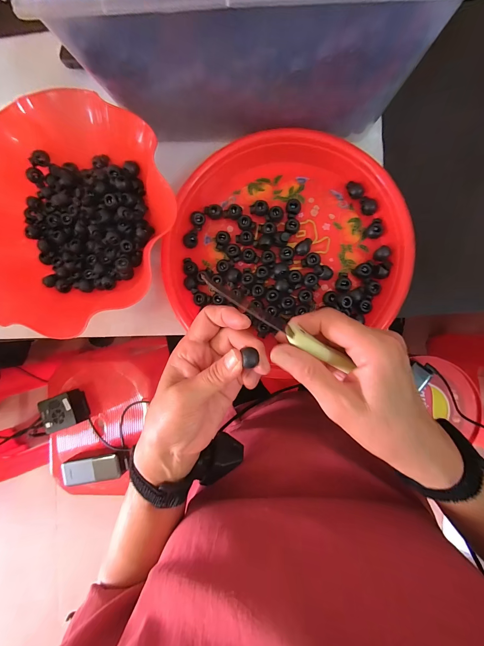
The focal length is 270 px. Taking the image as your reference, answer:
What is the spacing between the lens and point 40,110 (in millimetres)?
272

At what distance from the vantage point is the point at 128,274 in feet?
1.004

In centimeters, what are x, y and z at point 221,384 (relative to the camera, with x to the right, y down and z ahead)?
(-1.5, 4.6, 20.2)

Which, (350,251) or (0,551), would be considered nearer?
(350,251)

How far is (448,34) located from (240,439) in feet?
1.897

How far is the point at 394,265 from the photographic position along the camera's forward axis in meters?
0.261

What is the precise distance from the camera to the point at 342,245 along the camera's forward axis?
0.283 metres

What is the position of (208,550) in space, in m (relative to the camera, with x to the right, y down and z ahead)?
(-0.028, 0.189, 0.222)

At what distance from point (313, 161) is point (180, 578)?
1.277 feet

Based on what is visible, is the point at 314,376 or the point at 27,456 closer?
the point at 314,376

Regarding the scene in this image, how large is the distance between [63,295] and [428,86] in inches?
22.34

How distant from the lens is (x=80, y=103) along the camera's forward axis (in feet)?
0.855

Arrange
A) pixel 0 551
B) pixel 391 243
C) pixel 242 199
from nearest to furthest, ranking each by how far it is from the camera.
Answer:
pixel 391 243
pixel 242 199
pixel 0 551

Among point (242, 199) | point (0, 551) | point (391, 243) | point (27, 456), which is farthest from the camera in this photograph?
point (0, 551)

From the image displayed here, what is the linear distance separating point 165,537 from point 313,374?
235 millimetres

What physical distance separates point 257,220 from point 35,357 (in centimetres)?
102.1

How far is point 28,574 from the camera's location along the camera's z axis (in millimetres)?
1661

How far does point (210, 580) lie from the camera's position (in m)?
0.195

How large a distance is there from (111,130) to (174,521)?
0.396 m

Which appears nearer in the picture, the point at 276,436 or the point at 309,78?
the point at 309,78

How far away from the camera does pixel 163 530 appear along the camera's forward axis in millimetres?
268

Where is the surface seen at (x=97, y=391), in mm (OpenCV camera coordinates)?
(-335, 160, 628)

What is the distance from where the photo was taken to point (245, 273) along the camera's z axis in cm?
28.2
